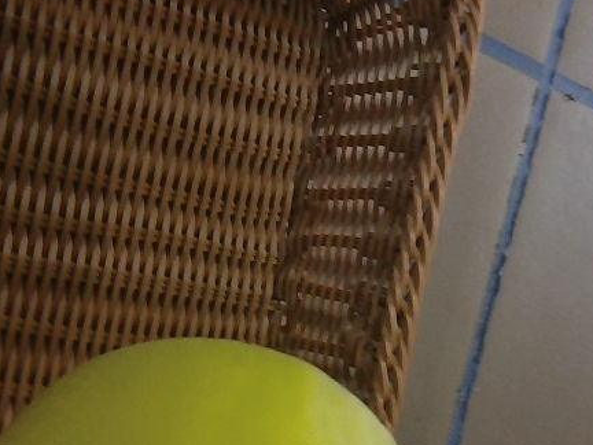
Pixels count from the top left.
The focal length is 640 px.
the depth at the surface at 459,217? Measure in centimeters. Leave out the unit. 33.6
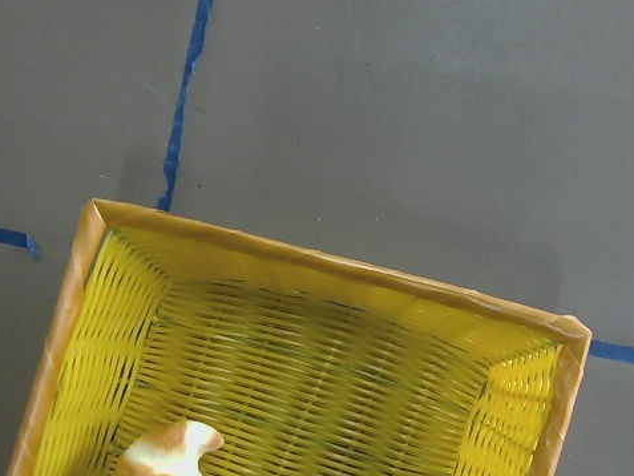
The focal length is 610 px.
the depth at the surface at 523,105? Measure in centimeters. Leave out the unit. 39.1
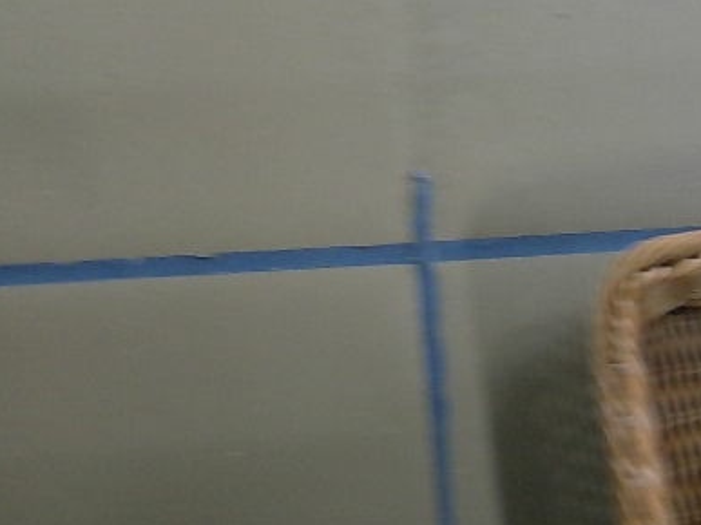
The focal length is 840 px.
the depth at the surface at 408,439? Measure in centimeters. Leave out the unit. 39.0
